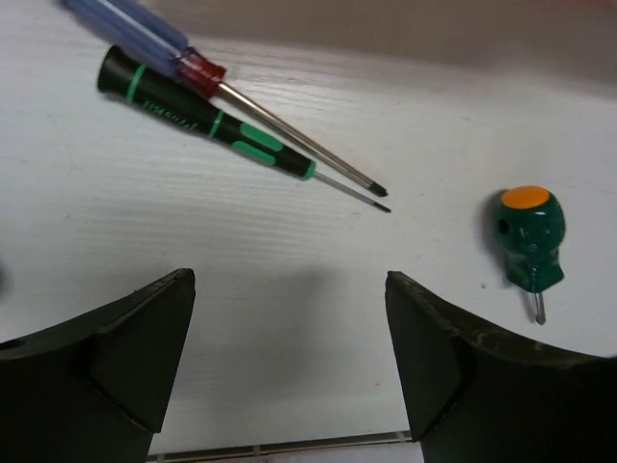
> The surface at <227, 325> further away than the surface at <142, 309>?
yes
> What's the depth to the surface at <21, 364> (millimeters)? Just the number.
60
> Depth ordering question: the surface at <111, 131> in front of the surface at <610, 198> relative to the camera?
yes
